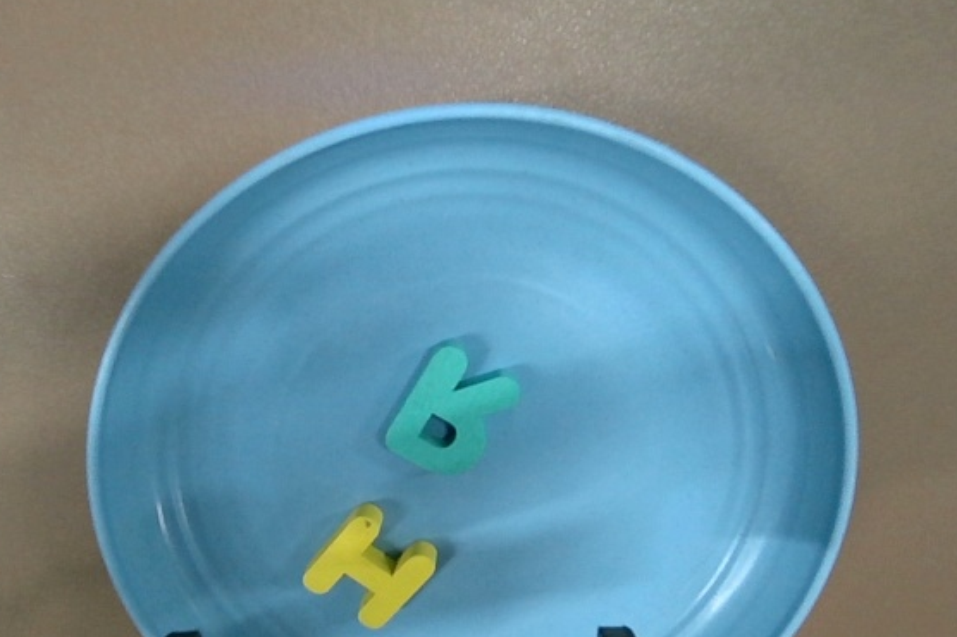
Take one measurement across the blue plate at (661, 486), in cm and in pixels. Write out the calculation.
Actual span ~ 19.0 cm
Opposite edges: (90, 449), (856, 449)
Span in pixels = 856 - 90 = 766 px
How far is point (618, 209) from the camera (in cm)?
16.0
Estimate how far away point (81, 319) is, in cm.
17.9
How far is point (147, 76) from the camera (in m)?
0.160
